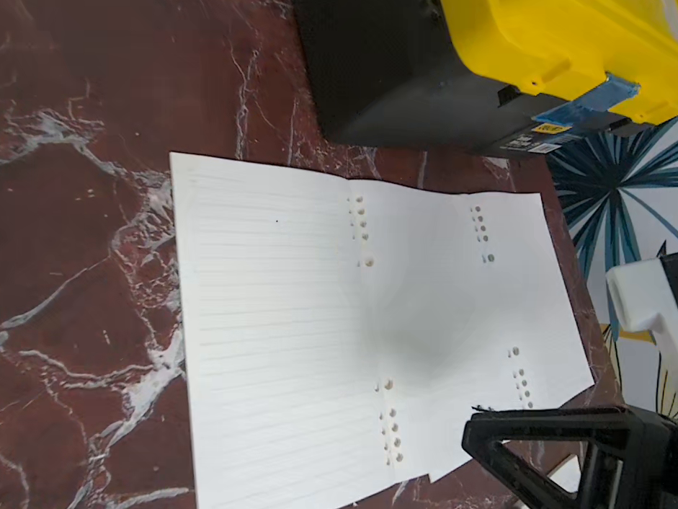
farther object (the spot at pixel (204, 138) | the spot at pixel (554, 397))	The spot at pixel (554, 397)
the spot at pixel (189, 110) observed depth	30.3 centimeters
the spot at pixel (26, 417) distance from lens	20.6 centimeters
the spot at pixel (670, 286)–the spot at pixel (554, 397) distance	30.0 centimeters
the spot at pixel (670, 286) observed depth	24.5 centimeters
depth of the spot at pixel (159, 88)	29.2 centimeters
real distance the spot at pixel (26, 417) to the spot at pixel (204, 138)	18.1 centimeters
straight-line distance the spot at pixel (159, 88) to the spot at pixel (515, 183)	42.4 centimeters
